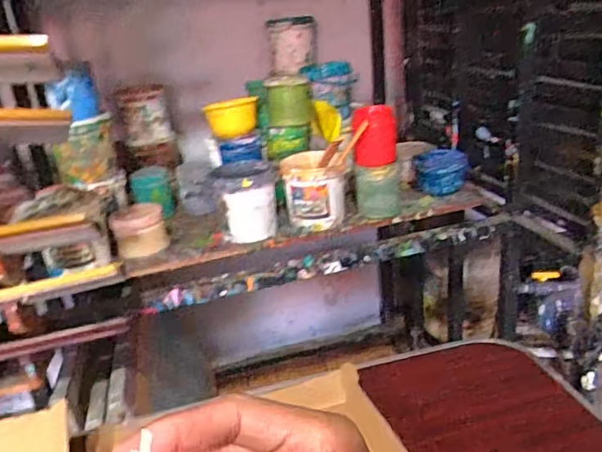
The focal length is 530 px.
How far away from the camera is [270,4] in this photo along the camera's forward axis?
136.5cm

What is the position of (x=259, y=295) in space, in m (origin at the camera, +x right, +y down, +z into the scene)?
(-0.129, 0.214, 1.643)

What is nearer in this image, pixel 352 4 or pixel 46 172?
pixel 46 172

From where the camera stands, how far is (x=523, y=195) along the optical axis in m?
0.941

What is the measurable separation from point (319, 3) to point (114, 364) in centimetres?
99.2

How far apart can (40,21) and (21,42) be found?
2.395ft

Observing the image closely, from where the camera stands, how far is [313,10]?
4.488 ft

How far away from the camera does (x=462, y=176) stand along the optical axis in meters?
1.100

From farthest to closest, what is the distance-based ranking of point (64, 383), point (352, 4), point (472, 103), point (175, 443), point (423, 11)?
point (352, 4) > point (423, 11) > point (472, 103) > point (64, 383) > point (175, 443)

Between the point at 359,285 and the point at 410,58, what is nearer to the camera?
the point at 410,58

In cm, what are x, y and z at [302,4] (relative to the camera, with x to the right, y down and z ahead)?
(0.4, -56.5, 137.1)

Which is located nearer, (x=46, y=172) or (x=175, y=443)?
(x=175, y=443)

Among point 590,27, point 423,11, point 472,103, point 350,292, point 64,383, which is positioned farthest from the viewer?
point 350,292

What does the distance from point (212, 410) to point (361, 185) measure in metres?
0.824

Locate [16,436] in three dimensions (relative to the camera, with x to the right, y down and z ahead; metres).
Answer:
(-0.294, 0.217, 0.547)

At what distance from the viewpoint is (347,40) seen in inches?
54.93

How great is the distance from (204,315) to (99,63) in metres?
0.748

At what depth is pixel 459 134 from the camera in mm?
1107

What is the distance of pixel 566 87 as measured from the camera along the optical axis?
80.5 centimetres

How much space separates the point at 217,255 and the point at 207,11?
0.731m

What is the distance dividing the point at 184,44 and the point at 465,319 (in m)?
1.004

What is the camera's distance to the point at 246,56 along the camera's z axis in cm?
143.2

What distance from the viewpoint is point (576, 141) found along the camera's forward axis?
800mm
